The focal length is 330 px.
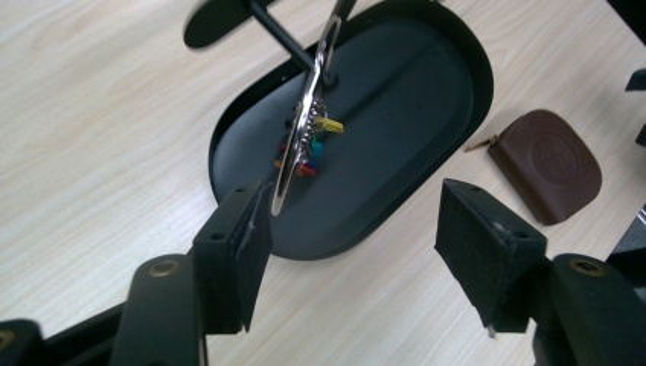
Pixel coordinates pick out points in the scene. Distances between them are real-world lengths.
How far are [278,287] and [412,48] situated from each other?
0.265 m

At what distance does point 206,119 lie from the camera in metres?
0.280

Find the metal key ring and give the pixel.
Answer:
(305,127)

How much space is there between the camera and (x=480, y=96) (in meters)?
0.331

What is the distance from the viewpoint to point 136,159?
0.261 metres

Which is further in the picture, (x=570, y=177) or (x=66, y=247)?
(x=570, y=177)

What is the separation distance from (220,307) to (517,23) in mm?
451

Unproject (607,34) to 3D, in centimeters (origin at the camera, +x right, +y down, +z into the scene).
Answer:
(35.9, -18.8, 41.5)

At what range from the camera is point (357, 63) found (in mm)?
319

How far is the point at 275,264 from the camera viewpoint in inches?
10.63

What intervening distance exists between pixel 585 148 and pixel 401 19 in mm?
230

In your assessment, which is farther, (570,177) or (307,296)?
(570,177)

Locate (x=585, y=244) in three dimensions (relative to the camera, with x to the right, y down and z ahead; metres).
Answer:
(0.277, 0.065, 0.346)

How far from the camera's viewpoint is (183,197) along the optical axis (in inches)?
10.38

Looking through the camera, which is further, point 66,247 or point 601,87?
point 601,87

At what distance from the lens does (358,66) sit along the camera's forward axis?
0.319 meters

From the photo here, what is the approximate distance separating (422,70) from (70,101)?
31.4 centimetres

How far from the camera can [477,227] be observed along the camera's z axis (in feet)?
0.263
